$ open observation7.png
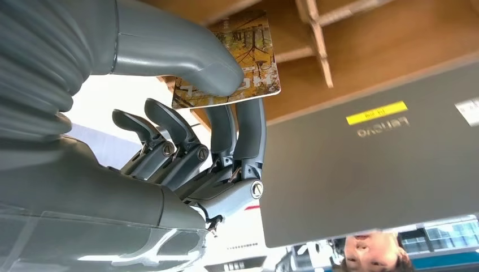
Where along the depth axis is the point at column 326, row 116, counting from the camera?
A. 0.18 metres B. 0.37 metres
B
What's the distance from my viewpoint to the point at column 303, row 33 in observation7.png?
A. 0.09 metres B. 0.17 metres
B
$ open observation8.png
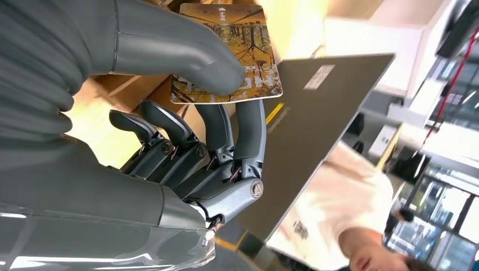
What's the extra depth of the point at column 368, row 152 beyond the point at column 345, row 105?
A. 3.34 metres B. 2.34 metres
B
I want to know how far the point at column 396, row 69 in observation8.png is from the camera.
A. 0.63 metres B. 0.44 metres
A
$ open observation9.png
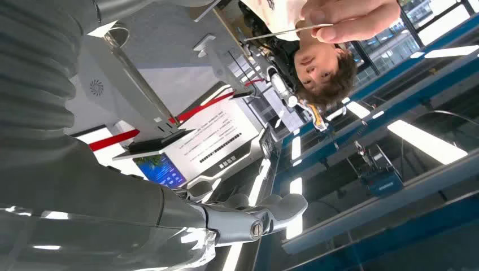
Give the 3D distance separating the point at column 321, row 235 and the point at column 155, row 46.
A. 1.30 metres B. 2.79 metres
B
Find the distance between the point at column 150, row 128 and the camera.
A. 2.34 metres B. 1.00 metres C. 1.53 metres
C
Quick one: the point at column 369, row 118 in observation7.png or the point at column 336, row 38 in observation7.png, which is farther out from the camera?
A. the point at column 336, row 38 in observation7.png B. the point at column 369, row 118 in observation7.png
B
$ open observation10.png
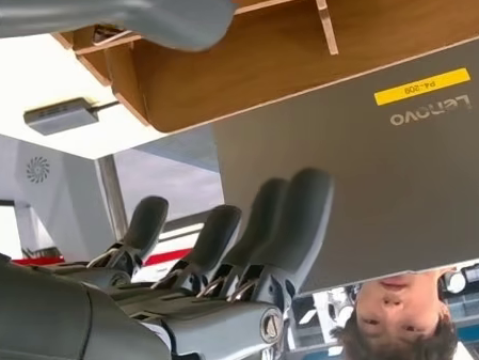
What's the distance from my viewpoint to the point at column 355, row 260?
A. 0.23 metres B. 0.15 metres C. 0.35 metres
C
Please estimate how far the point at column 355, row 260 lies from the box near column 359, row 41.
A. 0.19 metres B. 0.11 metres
A
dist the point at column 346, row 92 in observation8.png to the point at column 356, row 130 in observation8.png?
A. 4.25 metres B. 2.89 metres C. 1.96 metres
B
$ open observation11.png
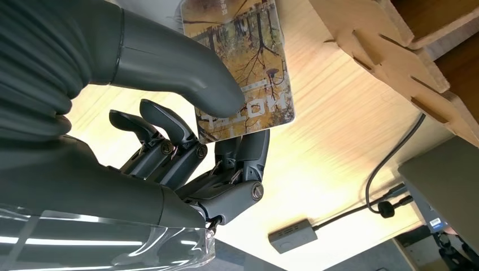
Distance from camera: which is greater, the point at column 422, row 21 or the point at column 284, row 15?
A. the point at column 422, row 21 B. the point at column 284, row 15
B
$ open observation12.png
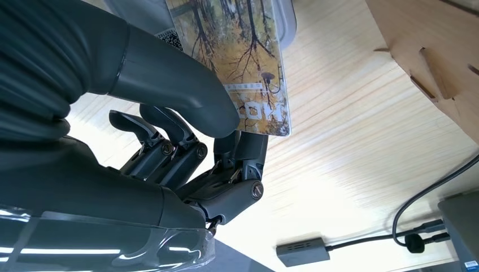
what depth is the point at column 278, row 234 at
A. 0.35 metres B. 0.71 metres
A
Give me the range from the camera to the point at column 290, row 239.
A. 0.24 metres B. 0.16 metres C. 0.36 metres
C
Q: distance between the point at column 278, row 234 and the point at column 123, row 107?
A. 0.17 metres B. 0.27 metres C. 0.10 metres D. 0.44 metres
B
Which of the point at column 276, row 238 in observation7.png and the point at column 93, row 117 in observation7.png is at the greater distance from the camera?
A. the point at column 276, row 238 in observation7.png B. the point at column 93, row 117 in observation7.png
B
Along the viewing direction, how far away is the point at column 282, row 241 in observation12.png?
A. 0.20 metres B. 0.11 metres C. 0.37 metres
C
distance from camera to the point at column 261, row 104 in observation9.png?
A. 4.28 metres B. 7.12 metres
B
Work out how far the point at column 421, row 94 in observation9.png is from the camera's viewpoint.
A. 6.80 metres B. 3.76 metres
B
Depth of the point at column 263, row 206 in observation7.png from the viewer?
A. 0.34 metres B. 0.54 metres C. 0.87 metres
A
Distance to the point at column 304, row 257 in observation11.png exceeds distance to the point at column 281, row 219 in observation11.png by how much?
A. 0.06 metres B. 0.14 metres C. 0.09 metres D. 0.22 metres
C
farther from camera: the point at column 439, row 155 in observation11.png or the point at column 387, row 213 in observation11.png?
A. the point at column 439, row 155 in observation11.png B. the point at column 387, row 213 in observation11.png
B
